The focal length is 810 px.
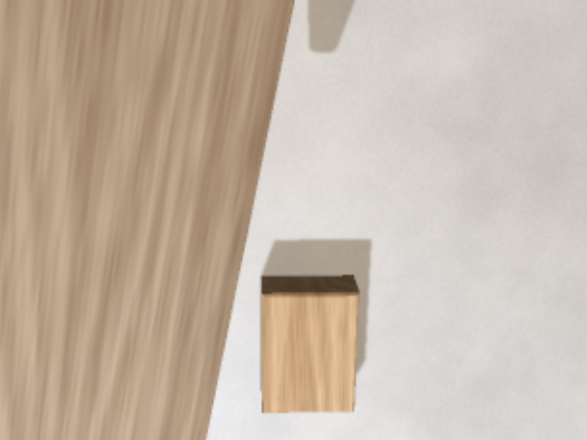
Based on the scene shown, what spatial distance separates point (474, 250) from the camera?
0.841ft

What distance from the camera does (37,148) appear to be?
9.31 inches

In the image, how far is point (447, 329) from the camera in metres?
0.264

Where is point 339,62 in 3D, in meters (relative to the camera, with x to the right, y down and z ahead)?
(0.013, -0.045, 0.236)

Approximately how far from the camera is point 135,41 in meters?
0.229

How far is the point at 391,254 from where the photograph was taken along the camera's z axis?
0.255 meters

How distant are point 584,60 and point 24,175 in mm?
167

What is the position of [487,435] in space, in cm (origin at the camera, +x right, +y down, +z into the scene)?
(6.6, 7.4, 27.8)

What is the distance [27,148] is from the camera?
23.6 cm

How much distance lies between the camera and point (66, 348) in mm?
257

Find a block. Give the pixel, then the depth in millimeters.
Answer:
(308, 342), 245 millimeters

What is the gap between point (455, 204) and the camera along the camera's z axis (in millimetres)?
251
